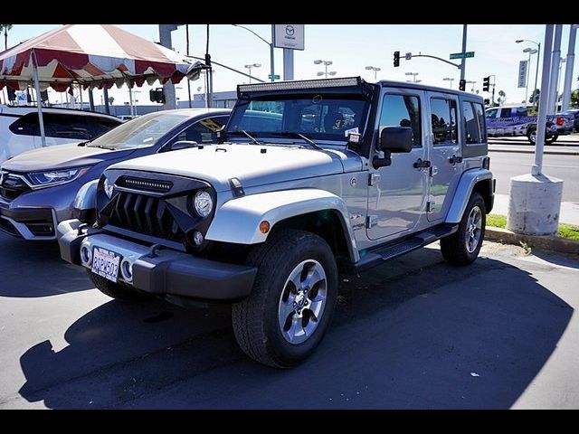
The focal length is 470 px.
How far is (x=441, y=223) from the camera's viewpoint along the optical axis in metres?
5.16

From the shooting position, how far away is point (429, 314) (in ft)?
13.6

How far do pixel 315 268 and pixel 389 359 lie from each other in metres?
0.84

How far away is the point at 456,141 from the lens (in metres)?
5.22

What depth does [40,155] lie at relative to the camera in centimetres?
592

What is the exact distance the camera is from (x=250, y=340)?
2941mm

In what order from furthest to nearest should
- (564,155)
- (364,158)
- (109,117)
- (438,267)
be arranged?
(564,155) → (109,117) → (438,267) → (364,158)

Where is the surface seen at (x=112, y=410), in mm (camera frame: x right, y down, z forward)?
(-1020, 1114, 2699)

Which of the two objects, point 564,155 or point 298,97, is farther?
point 564,155

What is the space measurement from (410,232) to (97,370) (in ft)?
9.89

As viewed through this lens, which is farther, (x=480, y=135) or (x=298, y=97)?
(x=480, y=135)

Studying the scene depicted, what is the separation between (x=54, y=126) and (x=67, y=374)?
689 centimetres

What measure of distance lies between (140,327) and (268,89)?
7.85 ft

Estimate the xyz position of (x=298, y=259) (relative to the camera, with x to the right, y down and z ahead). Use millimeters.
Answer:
(62, 280, 3049)

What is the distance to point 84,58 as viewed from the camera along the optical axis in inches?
332

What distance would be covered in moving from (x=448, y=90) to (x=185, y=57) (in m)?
7.40

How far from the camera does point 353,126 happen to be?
12.7ft

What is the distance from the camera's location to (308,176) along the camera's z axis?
3.34 meters

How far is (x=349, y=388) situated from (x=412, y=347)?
79cm

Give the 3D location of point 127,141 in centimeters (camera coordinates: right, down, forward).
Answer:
(-208, -97, 598)

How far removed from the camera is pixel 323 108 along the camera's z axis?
13.1 feet

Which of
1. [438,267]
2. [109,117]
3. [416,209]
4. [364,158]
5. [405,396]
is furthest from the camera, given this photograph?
[109,117]

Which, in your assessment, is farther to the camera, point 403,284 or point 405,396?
point 403,284
